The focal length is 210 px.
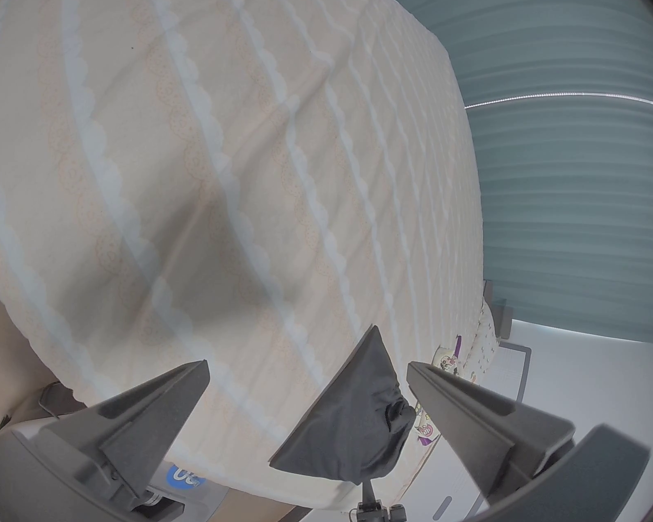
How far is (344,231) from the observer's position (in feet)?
0.743

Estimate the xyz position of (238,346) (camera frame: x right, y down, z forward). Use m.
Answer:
(-0.069, 0.068, 0.152)

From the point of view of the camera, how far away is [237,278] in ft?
0.489

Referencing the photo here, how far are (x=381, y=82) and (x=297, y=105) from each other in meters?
0.197

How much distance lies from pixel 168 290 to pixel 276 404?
15.1 centimetres

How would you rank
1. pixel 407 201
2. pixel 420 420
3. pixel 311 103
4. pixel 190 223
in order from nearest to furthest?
pixel 190 223, pixel 311 103, pixel 407 201, pixel 420 420

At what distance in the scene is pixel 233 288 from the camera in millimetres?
147

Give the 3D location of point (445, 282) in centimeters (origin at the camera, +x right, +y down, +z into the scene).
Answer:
(31.7, 5.5, 52.9)

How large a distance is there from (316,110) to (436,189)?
34.8cm

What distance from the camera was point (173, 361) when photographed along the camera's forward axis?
4.59 inches

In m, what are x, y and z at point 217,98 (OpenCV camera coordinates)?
(-0.076, -0.120, 0.119)

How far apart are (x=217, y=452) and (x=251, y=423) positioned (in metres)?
0.044

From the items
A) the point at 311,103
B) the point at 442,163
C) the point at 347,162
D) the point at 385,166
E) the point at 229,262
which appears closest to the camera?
the point at 229,262

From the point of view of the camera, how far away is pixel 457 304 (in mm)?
679

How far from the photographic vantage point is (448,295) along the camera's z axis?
1.884 ft

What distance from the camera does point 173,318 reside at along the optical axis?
11.7 centimetres

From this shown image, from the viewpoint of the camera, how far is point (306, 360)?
0.205 metres

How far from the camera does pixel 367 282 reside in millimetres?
266

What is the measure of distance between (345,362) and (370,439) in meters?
0.169

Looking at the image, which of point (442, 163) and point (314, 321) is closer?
point (314, 321)

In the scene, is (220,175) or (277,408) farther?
(277,408)

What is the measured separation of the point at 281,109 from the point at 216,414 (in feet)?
0.876

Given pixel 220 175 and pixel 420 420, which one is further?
pixel 420 420
